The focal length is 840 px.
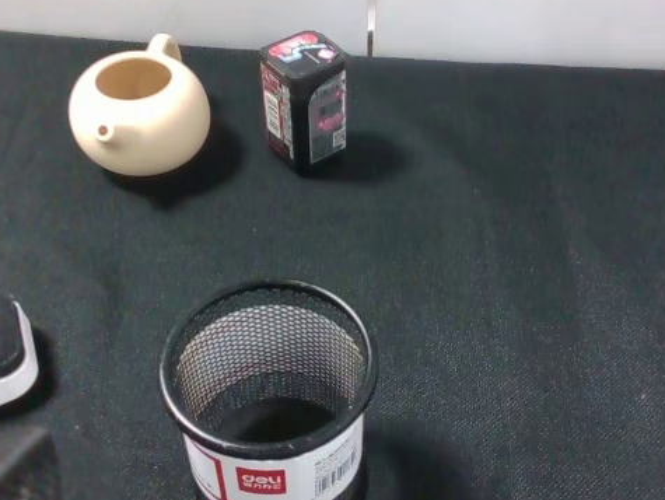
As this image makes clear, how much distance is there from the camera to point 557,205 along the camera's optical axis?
0.546 m

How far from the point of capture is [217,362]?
1.285 feet

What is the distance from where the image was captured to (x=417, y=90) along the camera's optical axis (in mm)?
634

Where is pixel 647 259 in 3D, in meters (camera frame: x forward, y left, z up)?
(0.512, -0.192, -0.006)

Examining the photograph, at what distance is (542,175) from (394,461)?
0.242 m

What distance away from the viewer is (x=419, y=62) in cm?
66.0

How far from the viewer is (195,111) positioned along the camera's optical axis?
0.548 meters

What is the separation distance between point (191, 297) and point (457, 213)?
177mm

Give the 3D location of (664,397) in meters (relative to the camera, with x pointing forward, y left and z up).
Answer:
(0.443, -0.175, -0.078)

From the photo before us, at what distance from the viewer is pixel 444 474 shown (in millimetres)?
412

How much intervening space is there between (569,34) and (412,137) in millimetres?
169

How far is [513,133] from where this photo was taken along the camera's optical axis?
0.598 metres

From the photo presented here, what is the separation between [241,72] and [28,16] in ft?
0.599

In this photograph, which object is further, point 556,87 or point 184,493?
point 556,87

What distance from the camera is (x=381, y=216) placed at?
540 mm

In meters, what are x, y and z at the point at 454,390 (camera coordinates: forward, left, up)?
(0.446, -0.065, -0.075)

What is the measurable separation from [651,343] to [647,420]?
5.2 centimetres

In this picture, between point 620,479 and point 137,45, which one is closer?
point 620,479

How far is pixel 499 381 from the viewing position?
1.478ft

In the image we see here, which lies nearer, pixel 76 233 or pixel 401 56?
pixel 76 233

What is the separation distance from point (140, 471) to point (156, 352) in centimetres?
7.2

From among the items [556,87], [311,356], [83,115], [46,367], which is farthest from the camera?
[556,87]

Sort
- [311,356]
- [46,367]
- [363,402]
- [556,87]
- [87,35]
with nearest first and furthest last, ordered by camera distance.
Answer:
[363,402] < [311,356] < [46,367] < [556,87] < [87,35]
